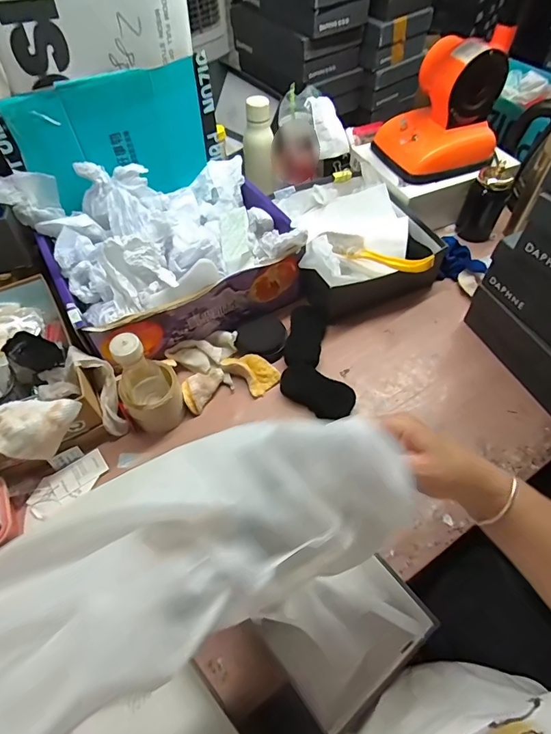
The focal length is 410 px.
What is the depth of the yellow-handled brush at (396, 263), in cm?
74.3
